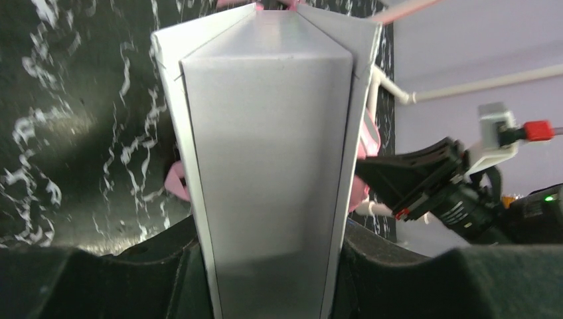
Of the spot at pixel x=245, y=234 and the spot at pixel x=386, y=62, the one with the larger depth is the spot at pixel x=386, y=62.
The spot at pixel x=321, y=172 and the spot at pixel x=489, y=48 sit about 0.924 metres from each other.
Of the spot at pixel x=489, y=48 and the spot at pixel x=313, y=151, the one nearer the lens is the spot at pixel x=313, y=151.
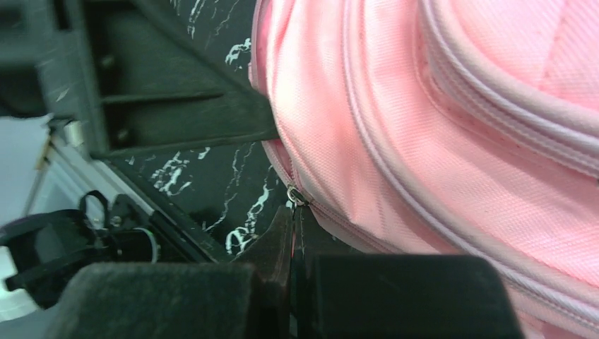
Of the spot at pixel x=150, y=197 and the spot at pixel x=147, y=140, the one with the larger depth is the spot at pixel x=150, y=197.
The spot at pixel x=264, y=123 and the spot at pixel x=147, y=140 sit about 0.053 metres from each other.
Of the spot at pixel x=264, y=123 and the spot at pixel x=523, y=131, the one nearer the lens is the spot at pixel x=523, y=131.
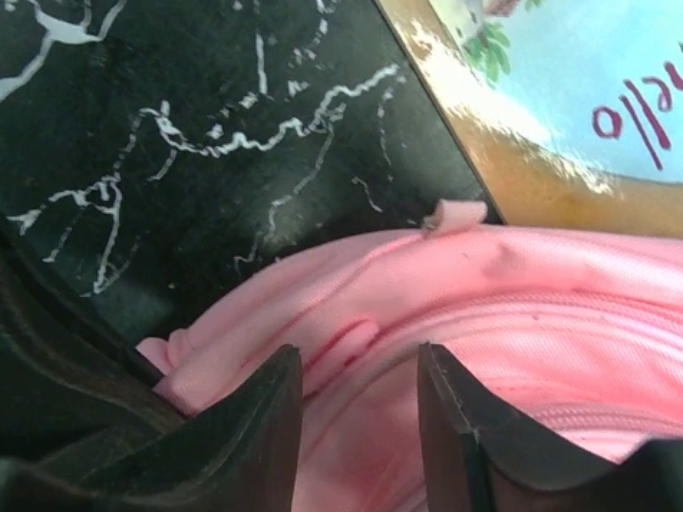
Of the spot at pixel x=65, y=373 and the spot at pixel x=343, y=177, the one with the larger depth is the spot at pixel x=343, y=177.
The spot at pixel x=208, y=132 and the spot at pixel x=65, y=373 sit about 0.113 metres from each other.
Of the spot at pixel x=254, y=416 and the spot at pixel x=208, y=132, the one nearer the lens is the spot at pixel x=254, y=416.
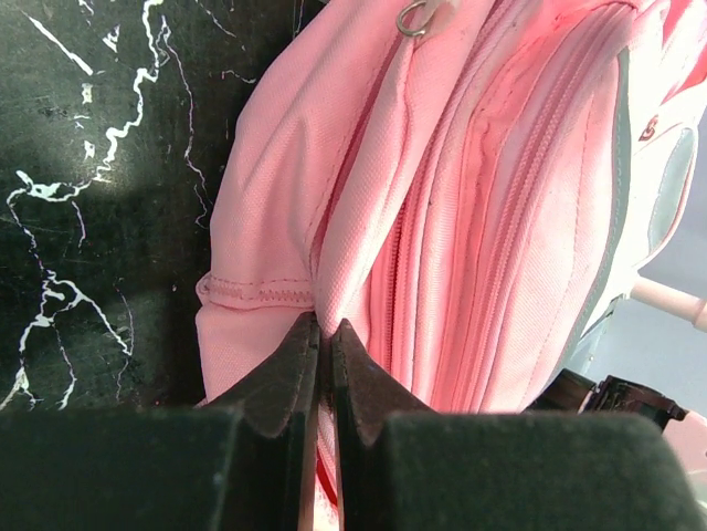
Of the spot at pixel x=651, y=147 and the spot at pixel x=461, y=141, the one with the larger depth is the spot at pixel x=651, y=147.
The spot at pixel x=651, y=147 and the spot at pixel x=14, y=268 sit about 0.339 metres from each other.
